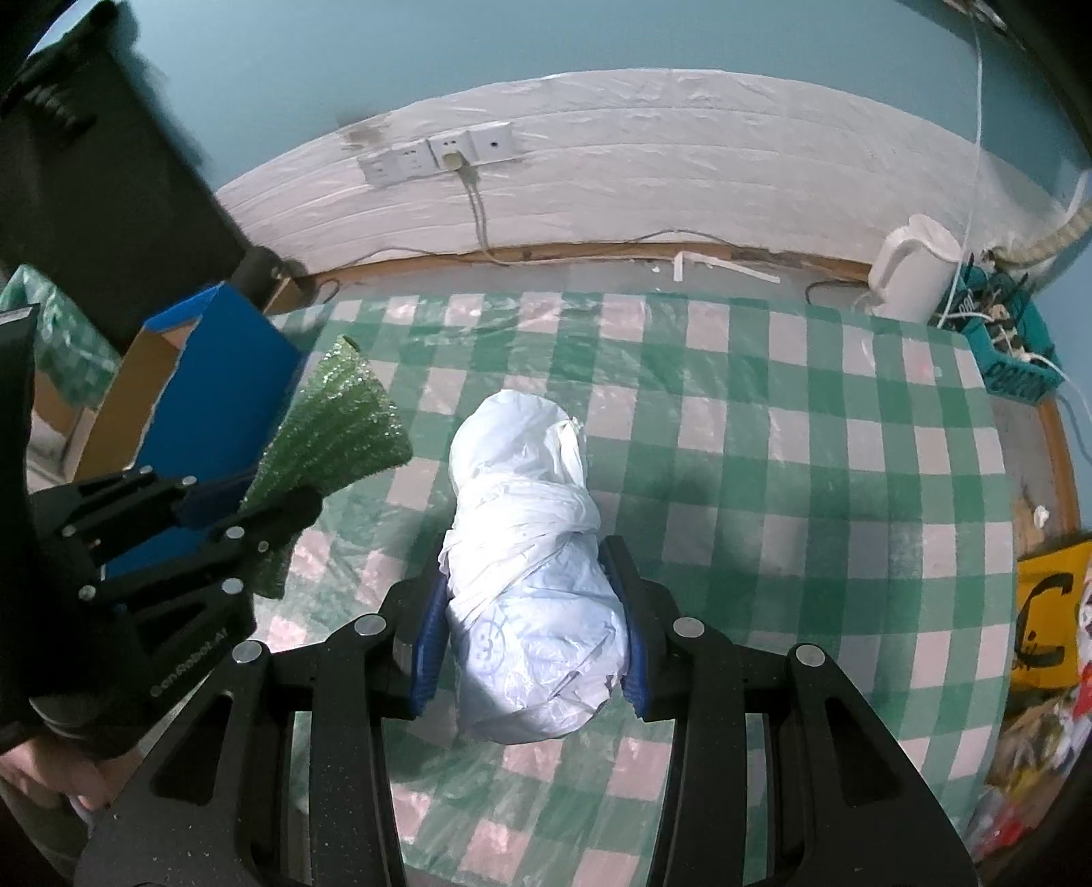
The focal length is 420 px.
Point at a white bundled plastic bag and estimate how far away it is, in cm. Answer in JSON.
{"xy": [536, 620], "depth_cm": 8.0}
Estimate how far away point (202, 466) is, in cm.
25.0
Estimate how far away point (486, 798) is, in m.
0.168
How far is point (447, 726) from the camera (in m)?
0.197
